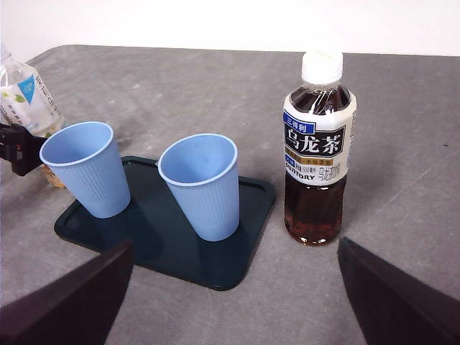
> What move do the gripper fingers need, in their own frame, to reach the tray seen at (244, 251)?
right by 0in, down by 6in, forward by 8in
